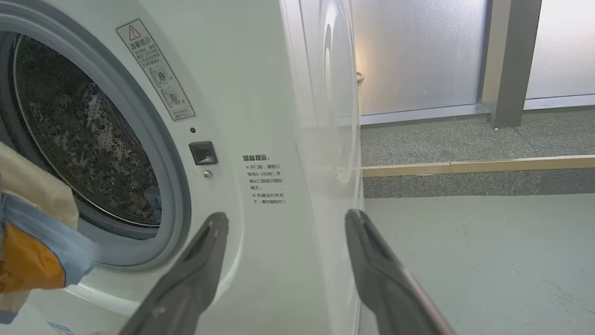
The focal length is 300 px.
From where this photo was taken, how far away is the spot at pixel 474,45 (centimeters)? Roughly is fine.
It's roughly 104 cm from the lens.
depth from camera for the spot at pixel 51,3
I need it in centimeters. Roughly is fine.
About 24 cm from the camera.
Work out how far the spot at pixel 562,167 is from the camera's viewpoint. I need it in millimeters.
The depth is 828 mm.
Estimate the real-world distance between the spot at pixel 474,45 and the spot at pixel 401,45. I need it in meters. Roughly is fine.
Just about 0.24 m.
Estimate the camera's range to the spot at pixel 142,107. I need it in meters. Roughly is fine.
Close to 0.26 m.
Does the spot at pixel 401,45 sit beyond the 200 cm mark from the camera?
Nope
